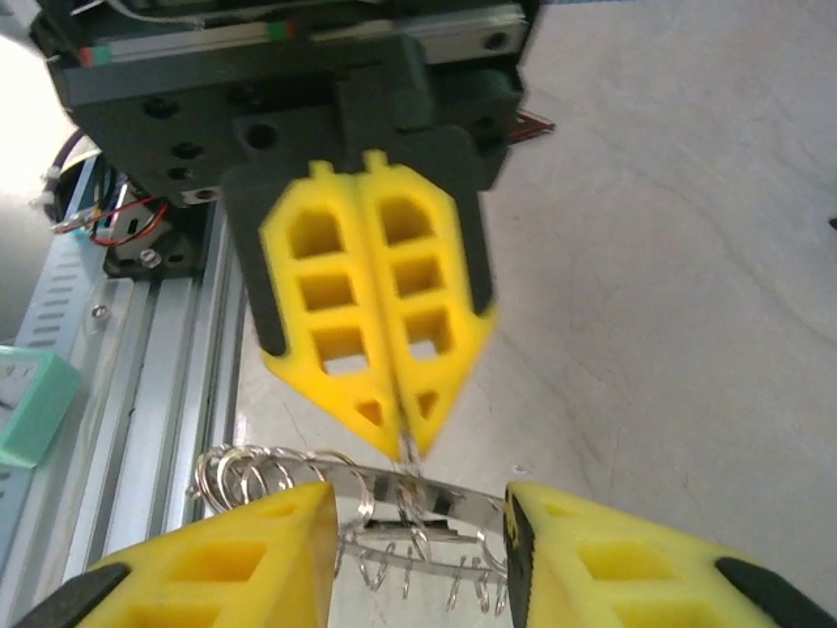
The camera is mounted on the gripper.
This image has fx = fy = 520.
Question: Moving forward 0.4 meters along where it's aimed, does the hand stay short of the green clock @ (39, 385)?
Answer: nope

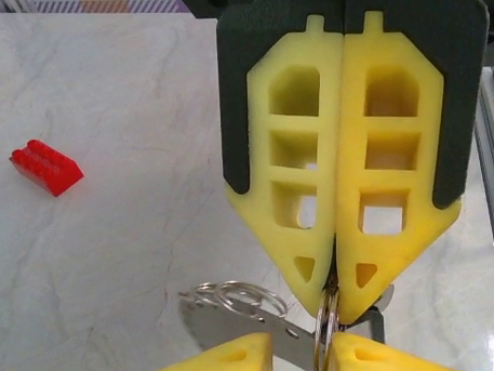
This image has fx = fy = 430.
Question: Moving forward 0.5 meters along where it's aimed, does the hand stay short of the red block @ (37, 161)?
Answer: nope

